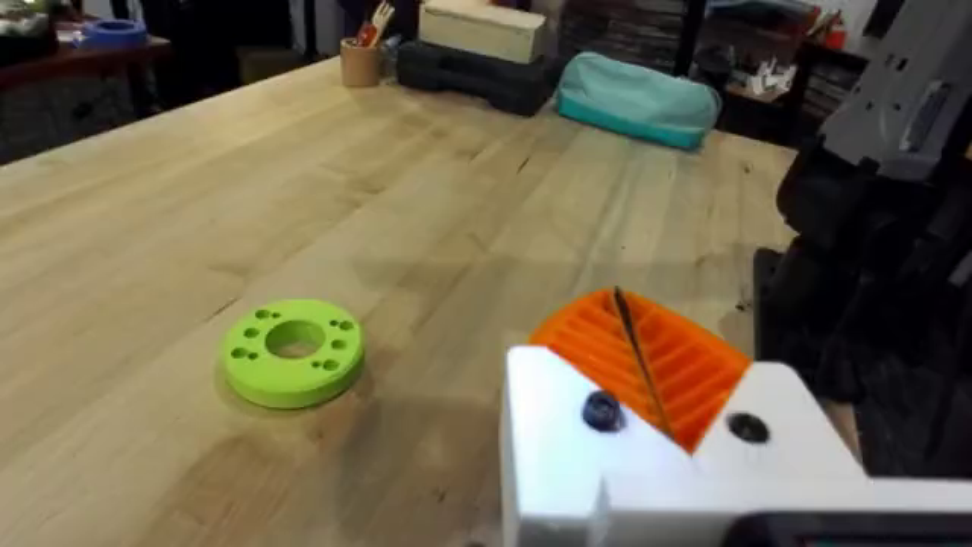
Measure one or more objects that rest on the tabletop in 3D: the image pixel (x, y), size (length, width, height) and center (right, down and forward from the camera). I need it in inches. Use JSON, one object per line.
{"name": "green plastic ring", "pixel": [299, 353], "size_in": [3.4, 3.2, 0.8], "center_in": [-4.9, 2.2, 14.2]}

